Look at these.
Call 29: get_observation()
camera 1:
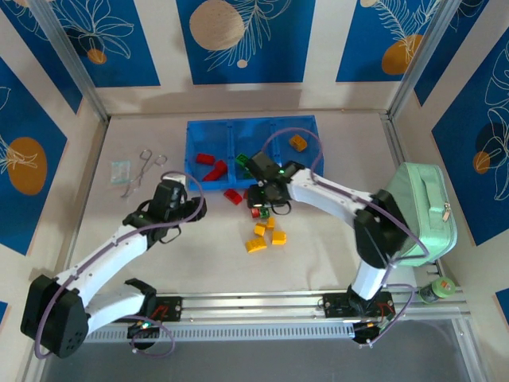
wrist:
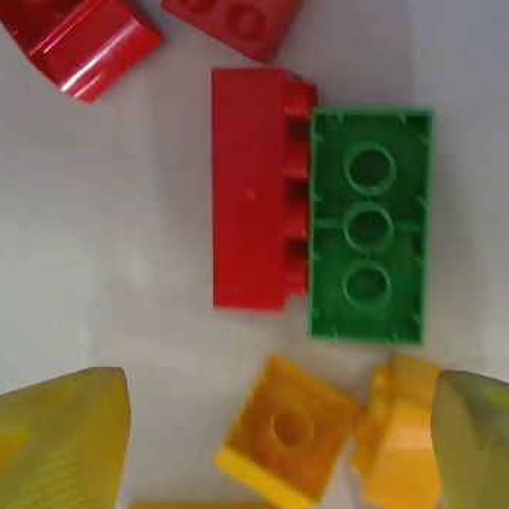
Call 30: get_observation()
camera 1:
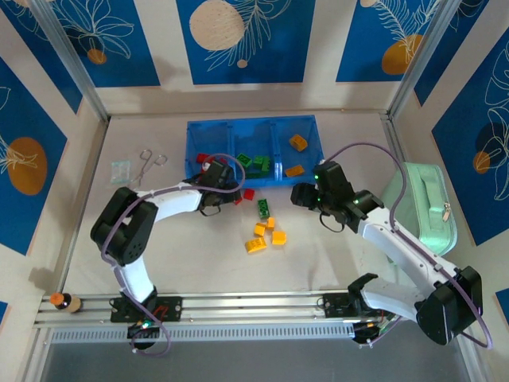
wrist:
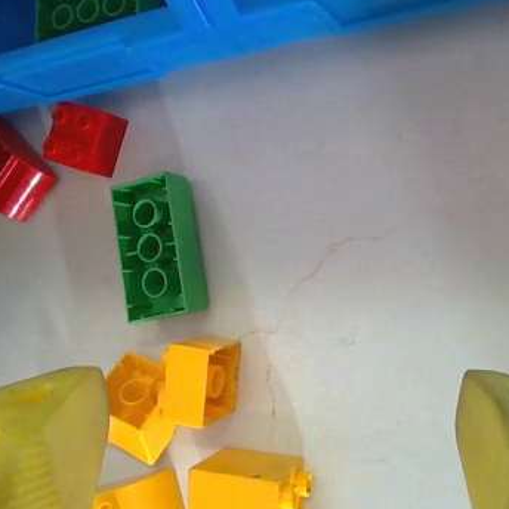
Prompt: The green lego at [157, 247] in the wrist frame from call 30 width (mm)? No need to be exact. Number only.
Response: 37

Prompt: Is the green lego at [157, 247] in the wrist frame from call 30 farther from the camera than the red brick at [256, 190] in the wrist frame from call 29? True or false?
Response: true

